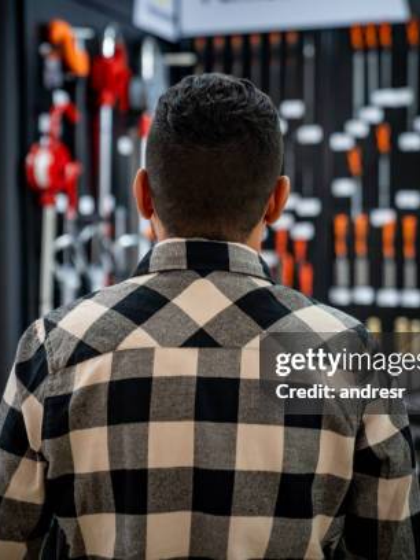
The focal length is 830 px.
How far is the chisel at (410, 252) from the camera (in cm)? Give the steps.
Opposite edges: (409, 214), (409, 289)
Real size ≈ 39.3 cm
Size in pixels = 289 - 214 = 75 px
Depth = focal length × real size / size in pixels = 830 × 39.3 / 75 = 434.9 cm
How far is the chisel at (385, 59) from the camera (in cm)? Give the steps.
Opposite edges: (385, 23), (387, 87)
Real size ≈ 34.1 cm
Size in pixels = √((387 - 385)² + (87 - 23)²) = 64 px
Depth = focal length × real size / size in pixels = 830 × 34.1 / 64 = 442.2 cm
